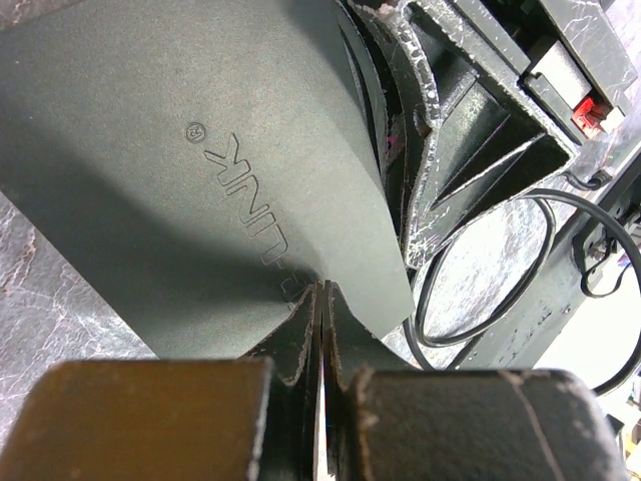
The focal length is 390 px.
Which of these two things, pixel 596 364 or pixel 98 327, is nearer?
pixel 98 327

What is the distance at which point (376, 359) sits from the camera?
8.1 cm

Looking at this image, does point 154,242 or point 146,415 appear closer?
point 146,415

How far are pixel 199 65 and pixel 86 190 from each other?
0.04m

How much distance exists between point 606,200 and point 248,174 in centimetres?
33.6

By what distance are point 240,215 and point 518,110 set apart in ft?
0.32

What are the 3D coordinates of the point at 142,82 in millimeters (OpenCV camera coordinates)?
(-46, -40, 97)

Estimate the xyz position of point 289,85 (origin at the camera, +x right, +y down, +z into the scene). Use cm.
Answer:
(-1.1, -4.7, 11.6)

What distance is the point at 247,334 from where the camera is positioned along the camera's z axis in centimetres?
14.4

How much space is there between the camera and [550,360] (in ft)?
1.28

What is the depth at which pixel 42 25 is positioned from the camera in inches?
3.28

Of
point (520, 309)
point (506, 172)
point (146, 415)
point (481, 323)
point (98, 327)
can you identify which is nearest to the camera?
point (146, 415)

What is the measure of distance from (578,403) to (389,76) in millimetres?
123

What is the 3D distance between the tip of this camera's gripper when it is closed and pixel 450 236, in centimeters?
6.5

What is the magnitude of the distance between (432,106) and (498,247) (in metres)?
0.18

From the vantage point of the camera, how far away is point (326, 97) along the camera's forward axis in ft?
0.40

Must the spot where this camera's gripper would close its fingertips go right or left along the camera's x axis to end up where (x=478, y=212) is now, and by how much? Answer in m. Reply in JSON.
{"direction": "right", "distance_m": 0.067}

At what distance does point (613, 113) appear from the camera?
0.13 metres

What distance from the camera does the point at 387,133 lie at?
0.490 ft

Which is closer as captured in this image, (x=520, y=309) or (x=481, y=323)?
(x=481, y=323)

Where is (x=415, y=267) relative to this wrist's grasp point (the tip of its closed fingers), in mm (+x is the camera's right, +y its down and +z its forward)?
(43, -7, 31)

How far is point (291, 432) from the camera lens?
5.2cm

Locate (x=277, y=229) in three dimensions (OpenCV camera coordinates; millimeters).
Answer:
(-16, -4, 134)

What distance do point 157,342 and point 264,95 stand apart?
3.35 inches

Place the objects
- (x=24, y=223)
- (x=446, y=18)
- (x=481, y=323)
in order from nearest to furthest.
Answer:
(x=446, y=18) → (x=24, y=223) → (x=481, y=323)

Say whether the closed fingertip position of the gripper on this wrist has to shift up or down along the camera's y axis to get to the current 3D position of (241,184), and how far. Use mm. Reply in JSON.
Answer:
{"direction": "up", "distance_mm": 36}

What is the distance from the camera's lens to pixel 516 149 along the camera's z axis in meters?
0.14
